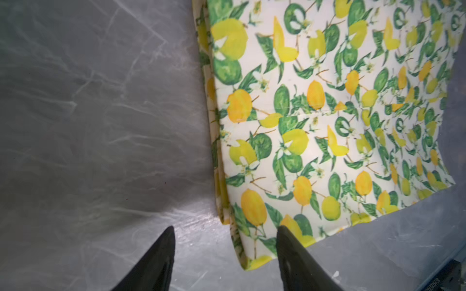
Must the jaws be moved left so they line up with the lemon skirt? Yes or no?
no
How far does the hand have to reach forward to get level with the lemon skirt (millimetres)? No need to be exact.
98mm ahead.
